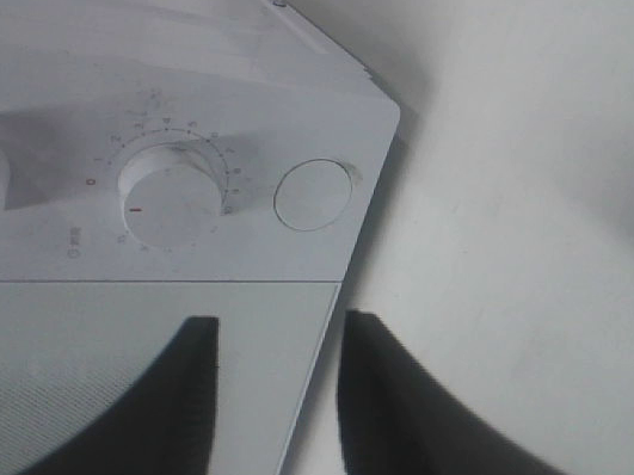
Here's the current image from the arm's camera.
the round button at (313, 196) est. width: 3.5 cm
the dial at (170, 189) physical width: 3.5 cm
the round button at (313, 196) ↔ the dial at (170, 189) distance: 6.7 cm
